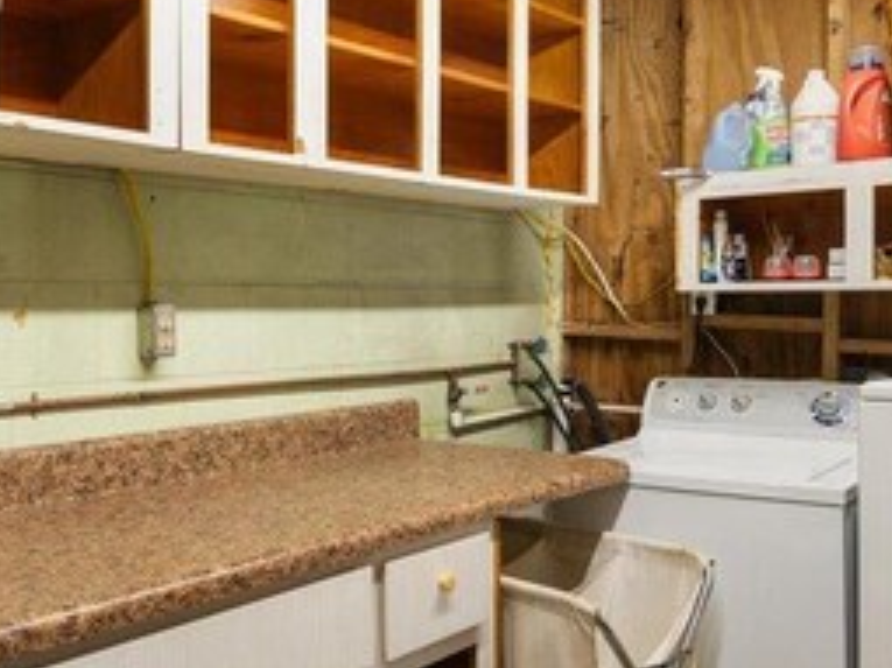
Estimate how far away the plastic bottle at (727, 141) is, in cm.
284.0
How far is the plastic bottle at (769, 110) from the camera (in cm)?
275.9
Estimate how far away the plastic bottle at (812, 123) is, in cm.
263.9
